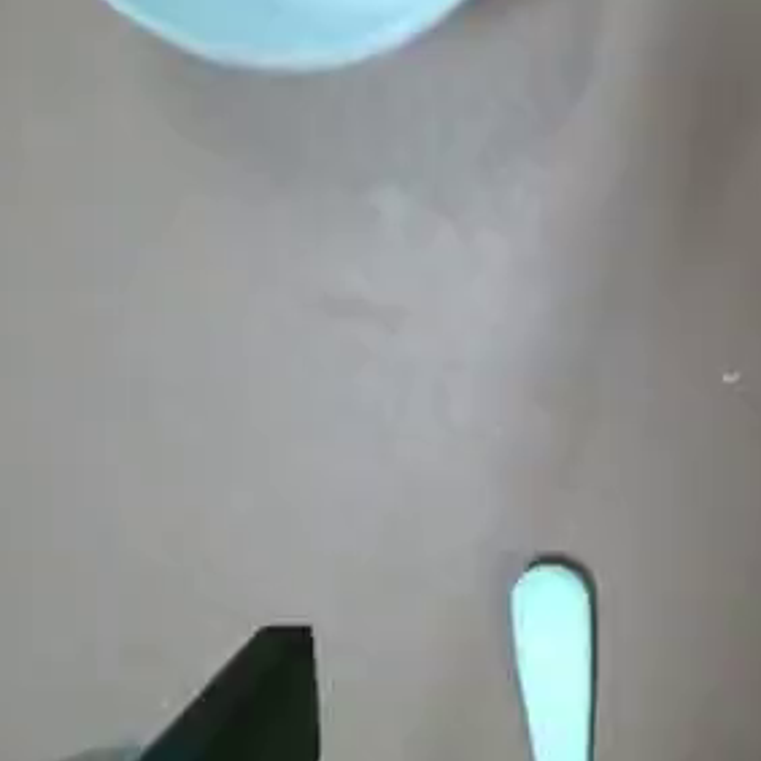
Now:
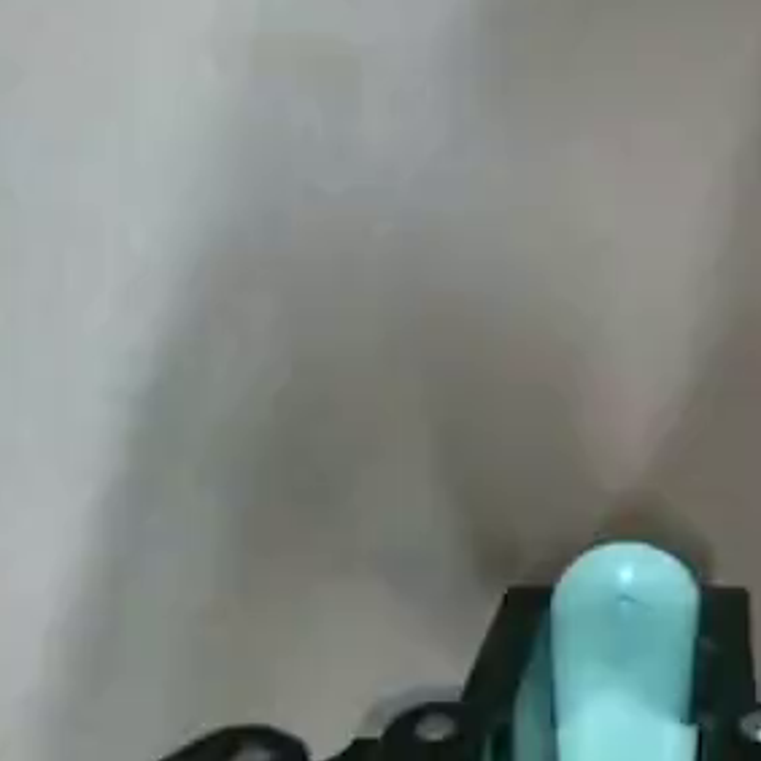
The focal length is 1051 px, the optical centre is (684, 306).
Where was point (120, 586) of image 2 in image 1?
[336, 603]
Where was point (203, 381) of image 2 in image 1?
[361, 499]
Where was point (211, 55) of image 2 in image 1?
[340, 347]
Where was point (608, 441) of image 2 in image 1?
[561, 502]
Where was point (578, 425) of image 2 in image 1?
[545, 496]
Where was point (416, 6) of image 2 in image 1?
[433, 311]
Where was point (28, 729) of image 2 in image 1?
hidden
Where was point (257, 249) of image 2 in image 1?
[377, 433]
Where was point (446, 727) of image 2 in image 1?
on the gripper
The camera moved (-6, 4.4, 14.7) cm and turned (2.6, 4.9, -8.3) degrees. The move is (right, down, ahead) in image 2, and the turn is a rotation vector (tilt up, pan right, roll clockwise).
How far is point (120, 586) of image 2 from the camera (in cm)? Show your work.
Same point in image 1: (336, 603)
Lens distortion: small
Without the rotation = (336, 603) rotated by (-2.6, -4.9, 8.3) degrees = (183, 603)
Disparity in x = 183 - 120 = 63 px
Pixels from centre = 183 - 684 = -501 px
Depth = (focal length * move right - pixels from centre * move ahead) / disparity = (1051 * (-6) - (-501) * 14.7) / 63 = (-6306 - (-7364.7)) / 63 = 1058.7 / 63 = 16.8 cm
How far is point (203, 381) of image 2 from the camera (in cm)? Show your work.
Same point in image 1: (361, 499)
Lens distortion: small
Without the rotation = (361, 499) rotated by (-2.6, -4.9, 8.3) degrees = (227, 498)
Disparity in y = 498 - 381 = 117 px
Pixels from centre = 498 - 306 = 192 px
Depth = (focal length * move down - pixels from centre * move ahead) / disparity = (1051 * 4.4 - 192 * 14.7) / 117 = (4624.4 - 2822.4) / 117 = 1802 / 117 = 15.4 cm
